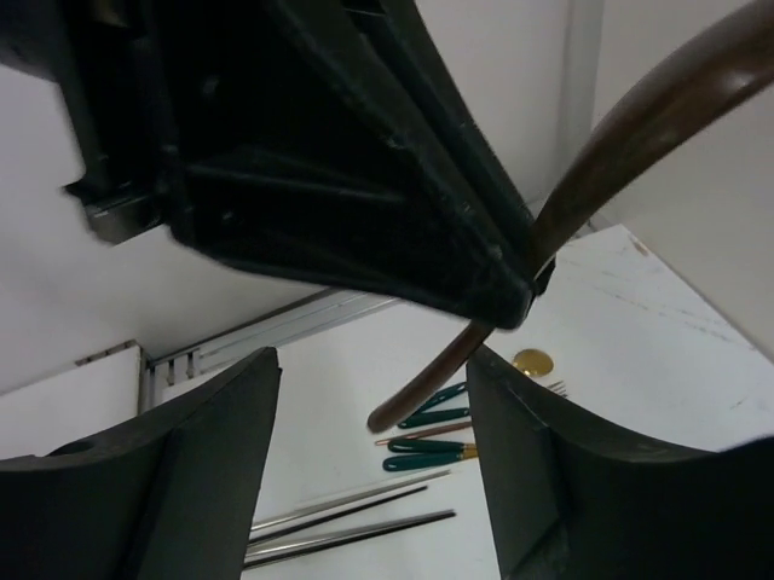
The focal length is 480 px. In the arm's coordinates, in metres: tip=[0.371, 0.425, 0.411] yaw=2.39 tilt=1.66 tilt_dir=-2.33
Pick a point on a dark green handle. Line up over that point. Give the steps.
Dark green handle: at (420, 459)
Going straight down, the gripper lands at: (372, 355)
Gap right in the picture ≈ -0.021 m (measured parallel to the ground, though from here the point appears right of the landing spot)
Gap up in the picture ≈ 0.146 m (measured parallel to the ground, though from here the point appears below the landing spot)
Picture right, in the arm's axes = (cos(yaw), sin(yaw)) = (cos(2.39), sin(2.39)) = (-0.731, 0.683)
Picture up, in the arm's axes = (-sin(yaw), cos(yaw)) = (-0.683, -0.731)
Move = gap right · picture right + gap up · picture up = -0.021 · (-0.731, 0.683) + 0.146 · (-0.683, -0.731) = (-0.084, -0.121) m
Goal = tip + move = (0.371, 0.425) + (-0.084, -0.121) = (0.287, 0.304) m
Length of the move = √((-0.084)² + (-0.121)²) = 0.147 m
Lined up already (within 0.02 m)? 0.147 ≥ 0.02, so no
